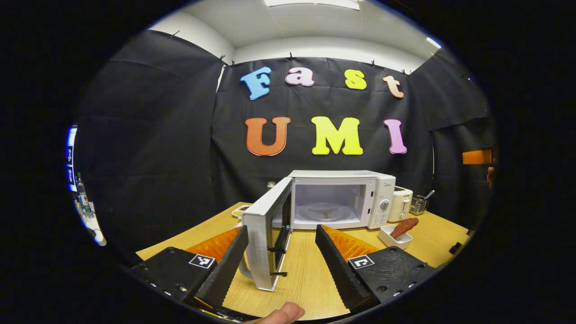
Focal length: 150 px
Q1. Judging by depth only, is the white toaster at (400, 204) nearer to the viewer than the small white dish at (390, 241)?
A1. No

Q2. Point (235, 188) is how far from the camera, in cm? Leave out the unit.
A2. 93.0

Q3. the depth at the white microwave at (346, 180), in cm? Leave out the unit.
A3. 43.5

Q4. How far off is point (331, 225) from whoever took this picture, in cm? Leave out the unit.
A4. 47.0

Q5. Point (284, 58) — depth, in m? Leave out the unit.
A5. 0.898

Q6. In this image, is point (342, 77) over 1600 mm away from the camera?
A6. No

